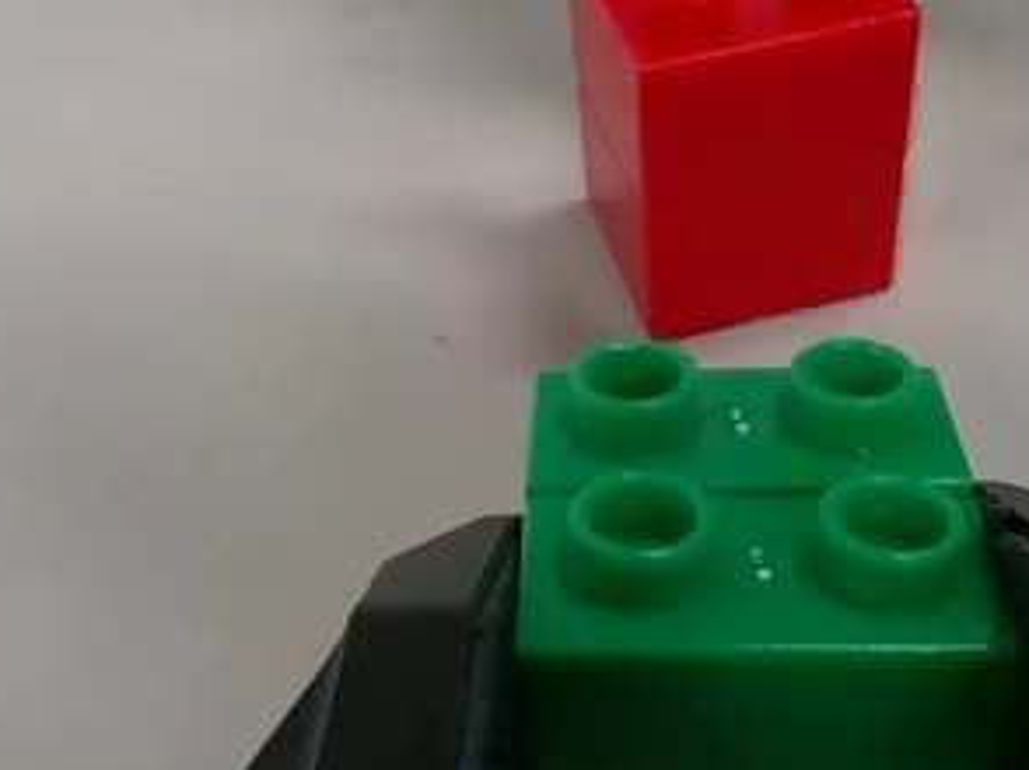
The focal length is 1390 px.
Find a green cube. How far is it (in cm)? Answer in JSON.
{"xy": [757, 684], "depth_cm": 8.3}
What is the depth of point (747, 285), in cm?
15.9
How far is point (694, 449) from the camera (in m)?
0.098
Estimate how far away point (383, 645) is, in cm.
7.3
